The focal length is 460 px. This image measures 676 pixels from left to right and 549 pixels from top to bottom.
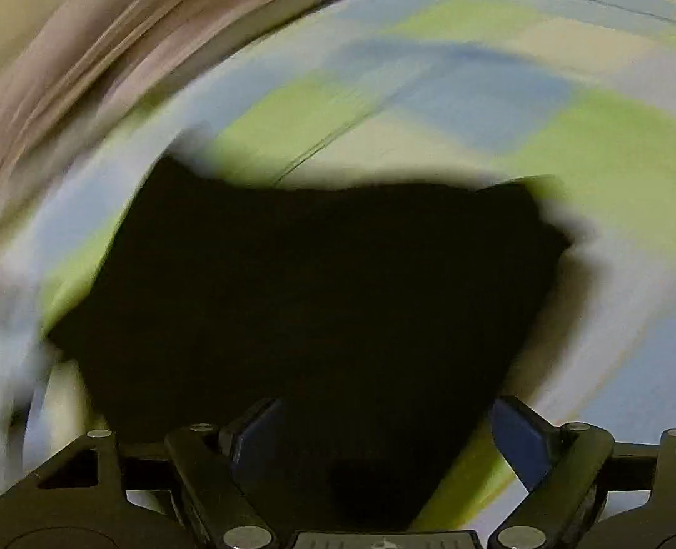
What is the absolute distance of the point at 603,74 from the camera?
0.303 m

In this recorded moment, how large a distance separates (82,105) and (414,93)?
0.565m

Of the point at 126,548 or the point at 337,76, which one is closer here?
the point at 126,548

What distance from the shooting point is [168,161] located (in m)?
0.476

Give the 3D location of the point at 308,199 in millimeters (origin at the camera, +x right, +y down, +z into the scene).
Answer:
(-22, -55, 335)

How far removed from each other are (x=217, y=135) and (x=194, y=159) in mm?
37

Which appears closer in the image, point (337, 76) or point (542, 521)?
point (542, 521)

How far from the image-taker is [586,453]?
74 mm

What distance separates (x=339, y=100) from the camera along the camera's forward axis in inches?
16.19

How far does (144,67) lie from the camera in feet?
2.093

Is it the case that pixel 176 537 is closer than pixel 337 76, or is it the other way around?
pixel 176 537

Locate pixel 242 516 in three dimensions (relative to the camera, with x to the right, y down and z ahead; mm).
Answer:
(-15, 36, 61)

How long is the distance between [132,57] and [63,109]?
5.55 inches

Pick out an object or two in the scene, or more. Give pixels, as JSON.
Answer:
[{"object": "bedsheet", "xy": [666, 171]}]

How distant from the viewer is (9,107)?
22.99 inches

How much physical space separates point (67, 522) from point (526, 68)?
0.413 m

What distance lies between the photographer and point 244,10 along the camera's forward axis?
670 mm

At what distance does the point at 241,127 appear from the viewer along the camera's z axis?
17.81 inches
